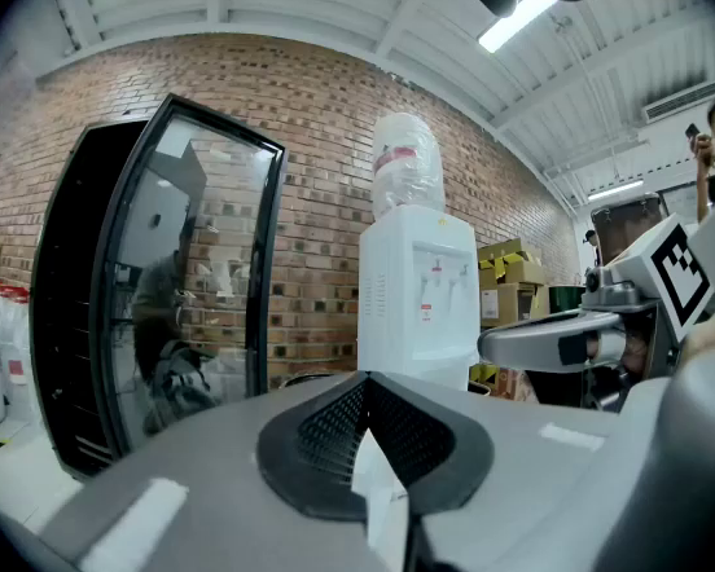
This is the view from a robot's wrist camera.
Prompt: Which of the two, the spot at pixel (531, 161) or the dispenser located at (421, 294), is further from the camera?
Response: The spot at pixel (531, 161).

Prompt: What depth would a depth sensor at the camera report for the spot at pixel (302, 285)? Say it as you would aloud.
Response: Seventy-six centimetres.

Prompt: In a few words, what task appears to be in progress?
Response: Unclear; possibly gripping a white, paper-like piece

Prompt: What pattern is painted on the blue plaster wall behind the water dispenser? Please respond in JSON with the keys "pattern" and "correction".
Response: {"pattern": null, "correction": "The wall behind the water dispenser is brown brick, not blue plaster."}

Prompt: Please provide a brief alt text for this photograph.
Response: Wide-angle robot view of an indoor workspace

